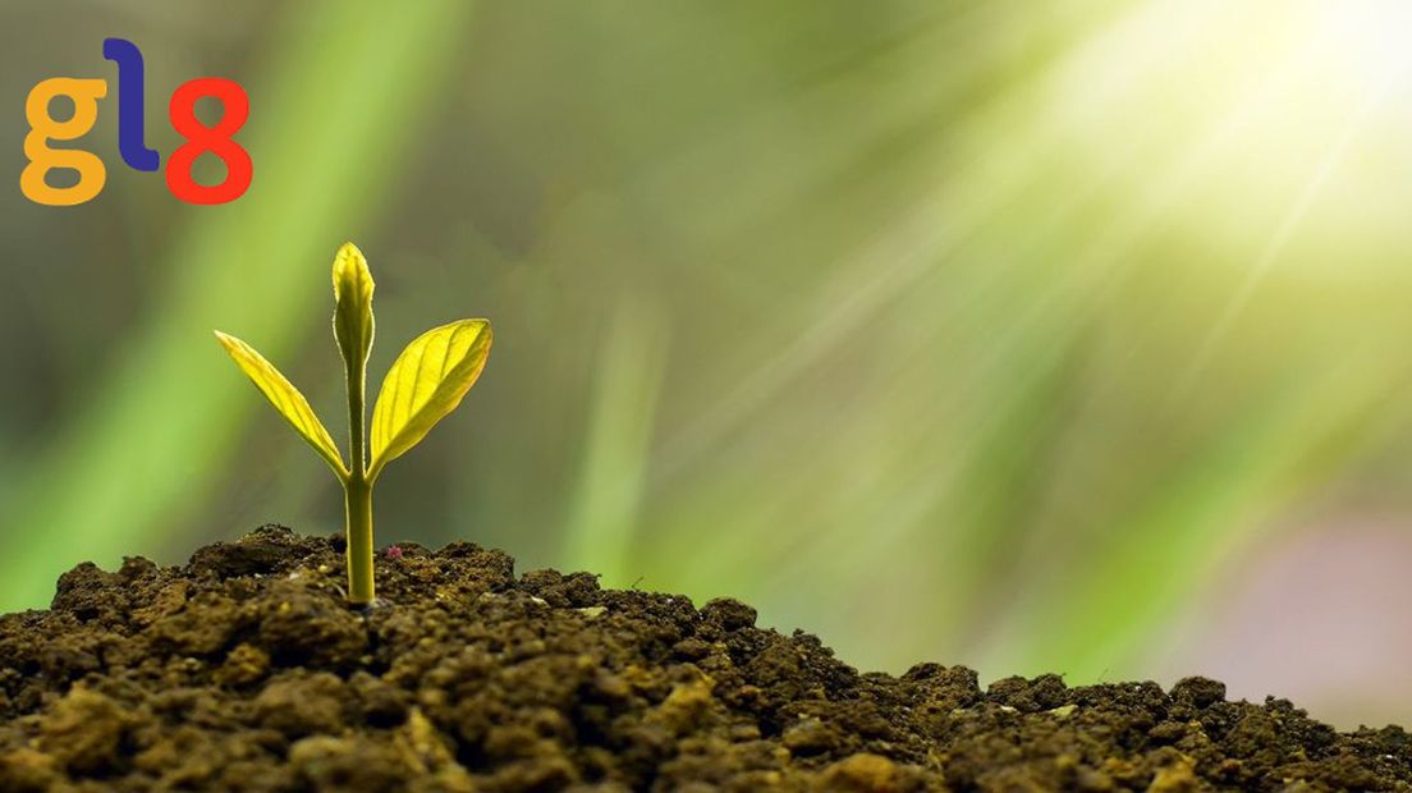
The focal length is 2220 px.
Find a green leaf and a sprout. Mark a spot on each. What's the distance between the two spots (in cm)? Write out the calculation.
Green leaf: pixel (426, 385), depth: about 49.0 cm
Sprout: pixel (394, 407), depth: about 48.9 cm
Gap in the image plane: about 0.8 cm
Depth gap = 49.0 - 48.9 = 0.1 cm
Straight-line distance = sqrt(gap in the image plane^2 + depth gap^2) = sqrt(0.8^2 + 0.1^2) = 0.8 cm
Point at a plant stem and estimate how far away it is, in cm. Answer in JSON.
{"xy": [357, 489], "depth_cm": 48.4}
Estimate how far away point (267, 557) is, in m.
0.525
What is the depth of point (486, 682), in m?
0.439
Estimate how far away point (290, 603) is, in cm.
46.2
